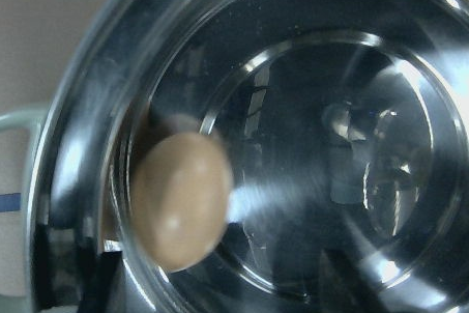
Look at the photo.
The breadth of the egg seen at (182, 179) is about forty millimetres.
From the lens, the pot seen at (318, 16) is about two hundred twenty-five millimetres away.
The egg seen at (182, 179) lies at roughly one hundred ninety-two millimetres from the camera.
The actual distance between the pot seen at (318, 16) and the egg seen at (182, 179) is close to one hundred one millimetres.
